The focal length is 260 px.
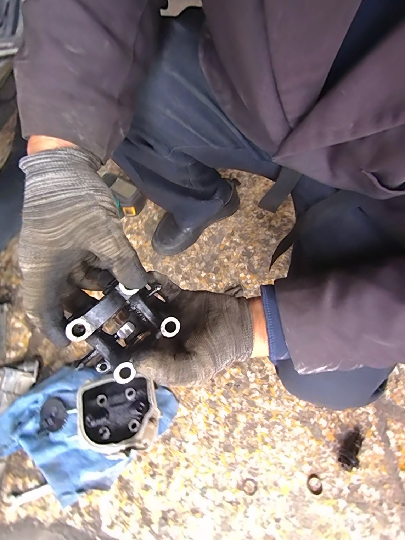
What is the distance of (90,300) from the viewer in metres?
0.249

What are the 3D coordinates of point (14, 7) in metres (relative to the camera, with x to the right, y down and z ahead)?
(-0.372, -0.519, 0.524)

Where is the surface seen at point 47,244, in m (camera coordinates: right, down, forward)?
(-0.109, -0.018, 0.187)

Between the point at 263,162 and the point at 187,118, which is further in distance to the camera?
the point at 263,162

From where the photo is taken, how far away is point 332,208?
0.338 m

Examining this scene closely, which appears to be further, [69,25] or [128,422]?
[128,422]

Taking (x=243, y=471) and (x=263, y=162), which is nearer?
(x=263, y=162)

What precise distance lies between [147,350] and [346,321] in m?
0.172

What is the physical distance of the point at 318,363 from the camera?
0.249 meters

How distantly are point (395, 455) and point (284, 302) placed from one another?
0.515 m

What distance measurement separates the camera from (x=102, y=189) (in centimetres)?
19.9

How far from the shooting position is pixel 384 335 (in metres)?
0.222

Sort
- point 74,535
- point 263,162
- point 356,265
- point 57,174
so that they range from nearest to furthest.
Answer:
point 57,174 < point 356,265 < point 263,162 < point 74,535

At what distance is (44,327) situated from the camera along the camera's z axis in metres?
0.208

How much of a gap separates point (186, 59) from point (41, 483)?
27.92 inches

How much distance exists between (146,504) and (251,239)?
1.964 ft

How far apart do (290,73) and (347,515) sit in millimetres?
674

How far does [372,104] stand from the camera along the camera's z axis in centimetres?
16.0

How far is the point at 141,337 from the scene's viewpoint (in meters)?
0.259

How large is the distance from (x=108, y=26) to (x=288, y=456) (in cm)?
66.6

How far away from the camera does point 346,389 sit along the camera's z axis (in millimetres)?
327

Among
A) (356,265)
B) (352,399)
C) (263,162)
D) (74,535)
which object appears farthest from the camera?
(74,535)

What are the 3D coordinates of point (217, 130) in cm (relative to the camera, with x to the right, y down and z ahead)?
(2.0, -18.4, 35.0)
